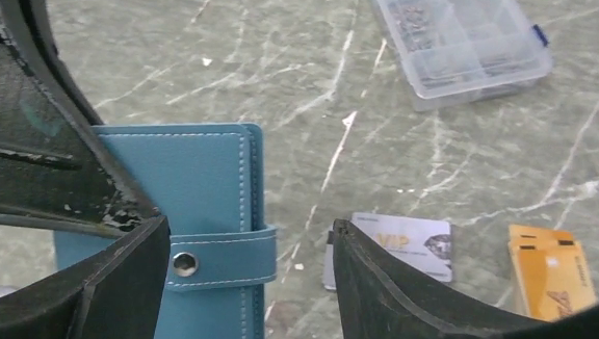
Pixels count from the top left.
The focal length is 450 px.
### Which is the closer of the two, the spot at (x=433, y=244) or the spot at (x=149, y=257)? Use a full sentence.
Depth-wise, of the spot at (x=433, y=244) and the spot at (x=149, y=257), the nearer is the spot at (x=149, y=257).

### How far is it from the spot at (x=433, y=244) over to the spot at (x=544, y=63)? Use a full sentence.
A string stretched from the spot at (x=433, y=244) to the spot at (x=544, y=63) would measure 21.5 cm.

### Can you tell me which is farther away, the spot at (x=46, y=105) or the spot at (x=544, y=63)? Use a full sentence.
Comparing how far the spot at (x=46, y=105) and the spot at (x=544, y=63) are from the camera, the farther is the spot at (x=544, y=63).

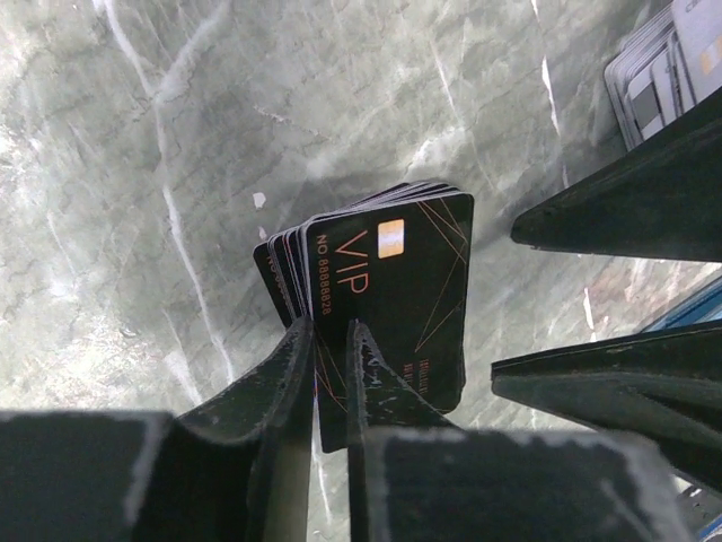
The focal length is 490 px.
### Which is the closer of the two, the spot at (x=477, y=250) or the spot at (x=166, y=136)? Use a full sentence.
Depth-wise, of the spot at (x=477, y=250) and the spot at (x=166, y=136), the nearer is the spot at (x=166, y=136).

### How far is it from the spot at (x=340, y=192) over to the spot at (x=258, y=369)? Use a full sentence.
A string stretched from the spot at (x=340, y=192) to the spot at (x=258, y=369) would measure 6.5 cm.

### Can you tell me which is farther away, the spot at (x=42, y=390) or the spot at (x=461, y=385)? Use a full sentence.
Comparing how far the spot at (x=42, y=390) and the spot at (x=461, y=385) are from the camera, the farther is the spot at (x=461, y=385).

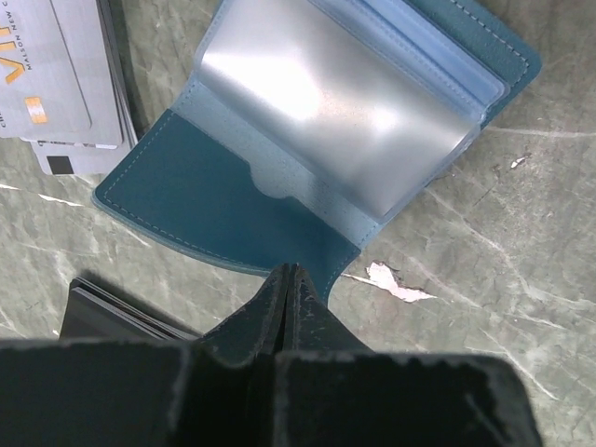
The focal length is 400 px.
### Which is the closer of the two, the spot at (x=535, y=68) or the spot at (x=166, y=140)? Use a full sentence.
Depth-wise, of the spot at (x=535, y=68) and the spot at (x=166, y=140), the nearer is the spot at (x=535, y=68).

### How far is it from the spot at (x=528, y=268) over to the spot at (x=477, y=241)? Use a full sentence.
A string stretched from the spot at (x=528, y=268) to the spot at (x=477, y=241) would measure 2.5 cm.

